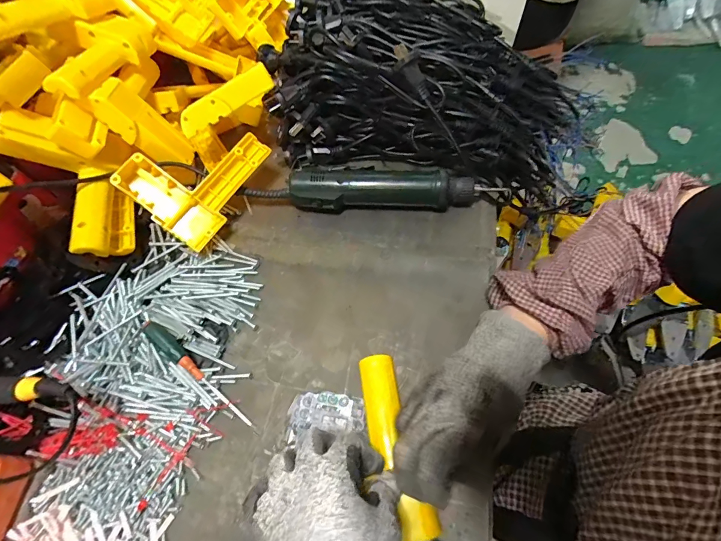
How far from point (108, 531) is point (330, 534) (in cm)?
21.7

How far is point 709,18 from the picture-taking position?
166.0 cm

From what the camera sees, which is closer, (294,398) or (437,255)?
(294,398)

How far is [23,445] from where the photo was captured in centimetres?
32.6

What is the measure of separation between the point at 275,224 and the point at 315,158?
3.76 inches

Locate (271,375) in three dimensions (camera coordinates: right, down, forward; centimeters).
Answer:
(-8.6, 10.2, 36.5)

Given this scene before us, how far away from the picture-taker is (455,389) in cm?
27.9

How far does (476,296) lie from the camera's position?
38.4cm

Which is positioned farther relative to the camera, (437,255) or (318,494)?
(437,255)

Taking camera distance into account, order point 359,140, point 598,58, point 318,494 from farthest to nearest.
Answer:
point 598,58 → point 359,140 → point 318,494

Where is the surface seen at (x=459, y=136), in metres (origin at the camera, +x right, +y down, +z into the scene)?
(0.119, -0.160, 0.451)

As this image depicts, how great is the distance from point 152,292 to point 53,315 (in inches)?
3.84

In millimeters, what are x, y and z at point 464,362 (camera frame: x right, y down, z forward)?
(84, 74, 304)

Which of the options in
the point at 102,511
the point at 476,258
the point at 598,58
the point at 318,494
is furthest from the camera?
the point at 598,58

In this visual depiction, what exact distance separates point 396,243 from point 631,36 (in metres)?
1.87

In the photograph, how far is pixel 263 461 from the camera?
328 mm

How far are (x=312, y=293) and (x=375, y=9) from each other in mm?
375

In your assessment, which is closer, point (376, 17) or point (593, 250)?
point (593, 250)

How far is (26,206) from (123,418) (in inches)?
10.31

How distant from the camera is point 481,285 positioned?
0.39 m

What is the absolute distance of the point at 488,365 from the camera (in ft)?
0.97

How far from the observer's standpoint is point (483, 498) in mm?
298

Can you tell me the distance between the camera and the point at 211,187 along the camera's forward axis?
426 mm
